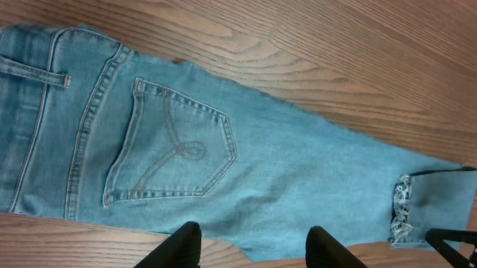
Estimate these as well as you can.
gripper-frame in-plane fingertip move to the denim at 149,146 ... 0.121 m left, 0.060 m down
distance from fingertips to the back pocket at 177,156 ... 0.235 m
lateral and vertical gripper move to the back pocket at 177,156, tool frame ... 0.093 m left, 0.078 m down
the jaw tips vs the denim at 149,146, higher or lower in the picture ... lower
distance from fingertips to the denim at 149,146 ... 0.234 m
